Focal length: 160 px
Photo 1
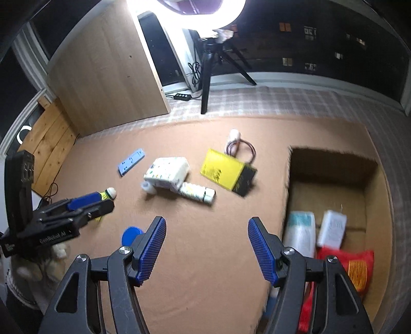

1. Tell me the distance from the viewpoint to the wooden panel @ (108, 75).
About 34 cm.
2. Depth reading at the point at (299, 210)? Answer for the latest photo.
About 20 cm.
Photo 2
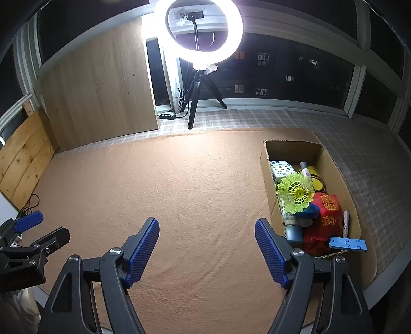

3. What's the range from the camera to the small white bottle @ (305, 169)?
About 29 cm.
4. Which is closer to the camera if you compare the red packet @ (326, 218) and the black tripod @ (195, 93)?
The red packet.
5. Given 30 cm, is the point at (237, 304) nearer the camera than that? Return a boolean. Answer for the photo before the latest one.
True
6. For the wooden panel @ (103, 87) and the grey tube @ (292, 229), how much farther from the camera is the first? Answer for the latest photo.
About 17 cm.
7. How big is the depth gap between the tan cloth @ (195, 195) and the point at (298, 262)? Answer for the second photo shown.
About 27 cm.
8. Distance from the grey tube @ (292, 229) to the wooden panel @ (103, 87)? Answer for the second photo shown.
About 66 cm.
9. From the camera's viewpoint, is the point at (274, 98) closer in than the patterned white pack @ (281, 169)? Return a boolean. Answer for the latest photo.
False
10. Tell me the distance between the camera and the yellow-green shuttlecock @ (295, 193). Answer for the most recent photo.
About 23 cm.
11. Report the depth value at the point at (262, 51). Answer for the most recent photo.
About 44 cm.
